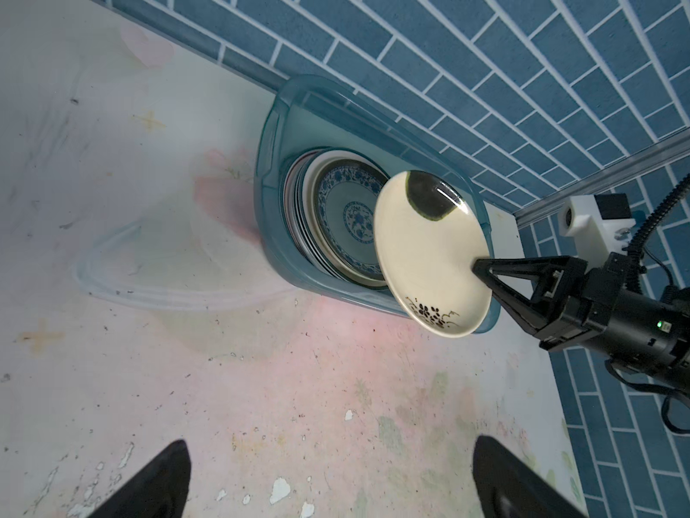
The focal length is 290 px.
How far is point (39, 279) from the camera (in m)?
0.225
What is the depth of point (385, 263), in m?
0.253
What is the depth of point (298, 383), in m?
0.312
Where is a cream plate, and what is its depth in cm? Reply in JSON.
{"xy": [429, 238], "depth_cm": 30.1}
